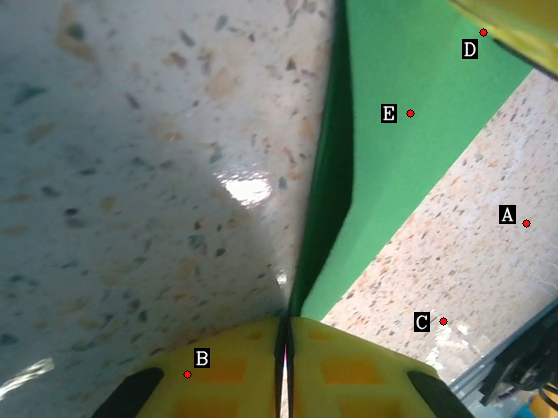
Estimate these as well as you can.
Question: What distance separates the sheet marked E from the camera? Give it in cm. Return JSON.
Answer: {"estimate_cm": 8.3}

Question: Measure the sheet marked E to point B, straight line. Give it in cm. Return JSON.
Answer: {"estimate_cm": 7.6}

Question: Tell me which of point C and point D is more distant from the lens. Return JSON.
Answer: {"estimate": "point C"}

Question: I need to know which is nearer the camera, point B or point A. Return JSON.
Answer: {"estimate": "point B"}

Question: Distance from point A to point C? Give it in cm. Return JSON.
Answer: {"estimate_cm": 6.7}

